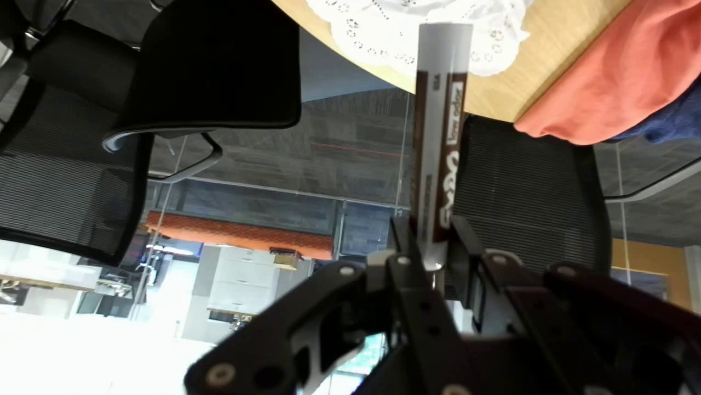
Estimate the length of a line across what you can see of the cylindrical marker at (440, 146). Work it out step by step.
Actual size ≈ 1.7 cm
Edges: (412, 144), (459, 148)
Size in pixels = √((459 − 412)² + (148 − 144)²) = 47 px
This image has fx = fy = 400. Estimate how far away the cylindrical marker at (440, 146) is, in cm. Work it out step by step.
Distance from the camera = focal length × actual size / size in pixels = 400 × 1.7 / 47 = 14.5 cm
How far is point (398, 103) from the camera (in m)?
2.17
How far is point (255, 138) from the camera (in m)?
2.87
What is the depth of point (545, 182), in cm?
100.6
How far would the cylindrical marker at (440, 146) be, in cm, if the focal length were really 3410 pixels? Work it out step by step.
Distance from the camera = focal length × actual size / size in pixels = 3410 × 1.7 / 47 = 123.3 cm
